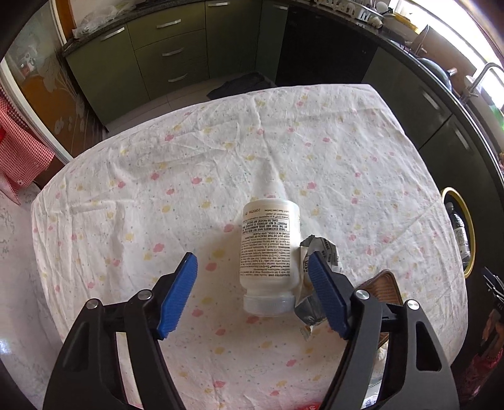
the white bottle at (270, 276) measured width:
0.043 m
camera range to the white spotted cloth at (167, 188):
0.188 m
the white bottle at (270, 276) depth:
0.123 m
